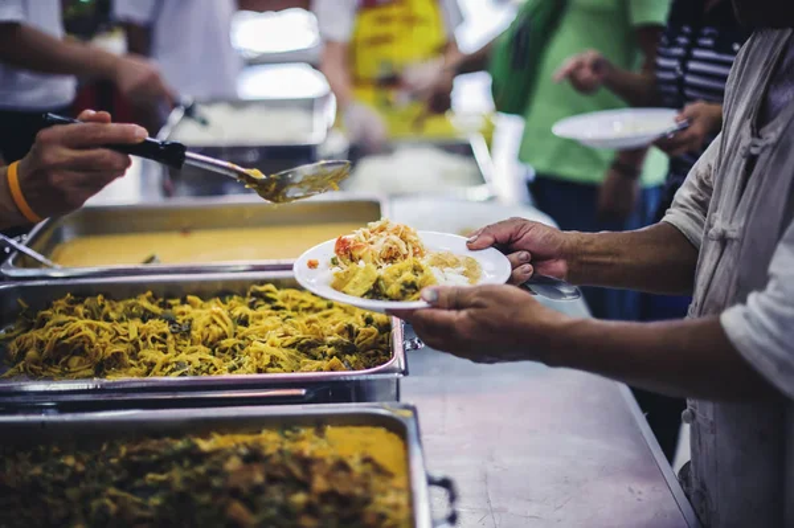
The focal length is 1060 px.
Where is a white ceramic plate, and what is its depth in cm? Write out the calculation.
Location: (432, 242)
Opposite edges: (297, 279), (508, 261)
Size in the image = sqrt((508 - 297)**2 + (279 - 261)**2) = 212 px
Real size ~ 22.5 cm
Depth = focal length * real size / size in the image = 1060 * 22.5 / 212 = 112.5 cm
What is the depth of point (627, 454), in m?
1.18
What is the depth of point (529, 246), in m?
1.18
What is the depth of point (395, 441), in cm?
104.4
